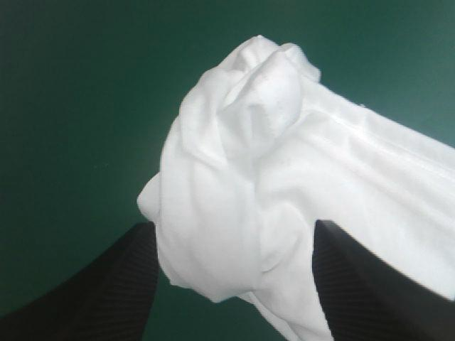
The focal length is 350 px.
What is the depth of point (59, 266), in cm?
31.9
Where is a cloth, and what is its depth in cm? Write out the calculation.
Position in the image: (269, 154)
Edge pixels: (263, 314), (363, 106)
Span in pixels = √((363 − 263)² + (314 − 106)²) = 231 px
Real span ≈ 15.2 cm
Distance from the camera = focal length × real span / span in pixels = 350 × 15.2 / 231 = 23.0 cm
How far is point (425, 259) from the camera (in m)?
0.203
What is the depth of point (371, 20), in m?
0.231
